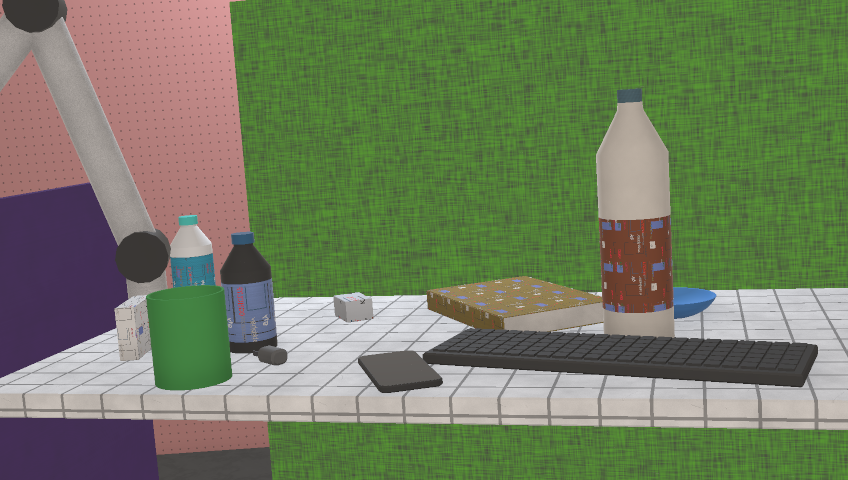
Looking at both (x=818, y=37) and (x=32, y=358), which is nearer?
(x=32, y=358)

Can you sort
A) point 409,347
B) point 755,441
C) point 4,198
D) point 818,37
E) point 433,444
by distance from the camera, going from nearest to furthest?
point 409,347 < point 4,198 < point 818,37 < point 755,441 < point 433,444

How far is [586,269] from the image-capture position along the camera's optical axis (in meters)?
1.95

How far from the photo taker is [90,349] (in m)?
1.46

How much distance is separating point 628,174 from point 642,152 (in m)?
0.03

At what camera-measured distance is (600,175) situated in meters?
1.28

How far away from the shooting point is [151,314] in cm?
121.5

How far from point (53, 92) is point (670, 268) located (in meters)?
0.90

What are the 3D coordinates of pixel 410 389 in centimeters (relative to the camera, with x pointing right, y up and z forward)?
(-1.5, -16.5, 114.6)

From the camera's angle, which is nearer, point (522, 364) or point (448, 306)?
point (522, 364)

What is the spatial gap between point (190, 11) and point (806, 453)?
2657mm

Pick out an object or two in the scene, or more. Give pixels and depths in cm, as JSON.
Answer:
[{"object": "mug", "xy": [189, 337], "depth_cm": 120.3}, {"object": "charger", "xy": [271, 355], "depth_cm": 128.9}]

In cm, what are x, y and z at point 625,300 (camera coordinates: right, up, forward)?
(24.7, -7.4, 127.5)

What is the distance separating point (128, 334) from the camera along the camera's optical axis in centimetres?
137.1

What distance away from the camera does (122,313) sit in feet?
4.49

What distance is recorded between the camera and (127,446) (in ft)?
5.85

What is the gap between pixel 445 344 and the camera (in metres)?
1.28

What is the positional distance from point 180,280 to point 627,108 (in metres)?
0.78
